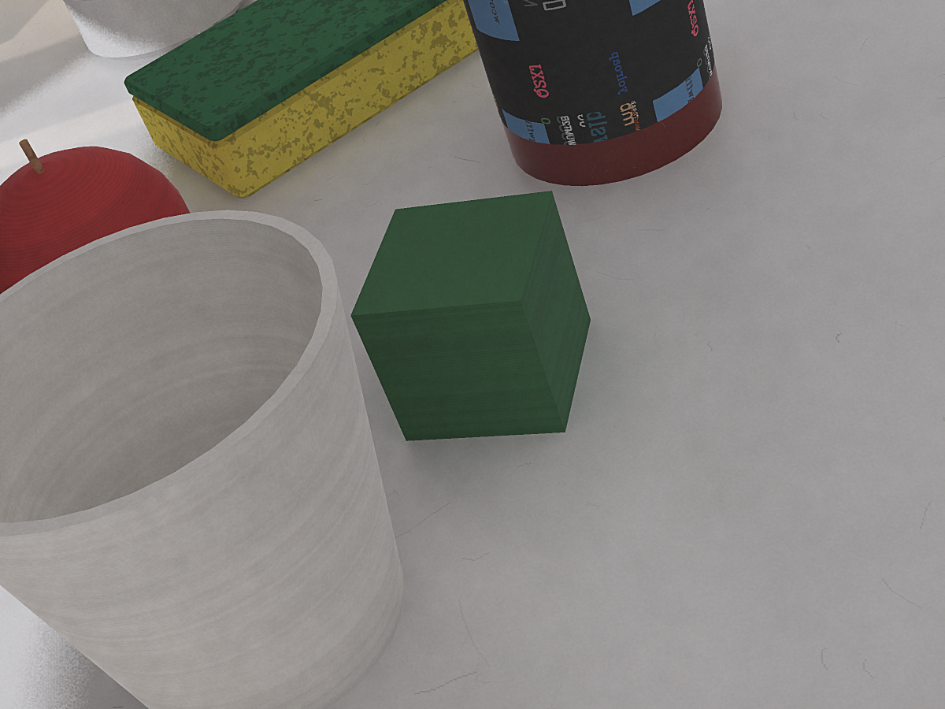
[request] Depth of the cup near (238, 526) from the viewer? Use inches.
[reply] Around 9.4 inches
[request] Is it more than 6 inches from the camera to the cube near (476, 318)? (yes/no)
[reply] Yes
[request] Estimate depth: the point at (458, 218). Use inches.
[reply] Around 13.3 inches
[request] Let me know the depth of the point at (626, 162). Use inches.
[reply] Around 15.8 inches
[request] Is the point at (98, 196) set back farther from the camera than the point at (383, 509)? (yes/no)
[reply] Yes
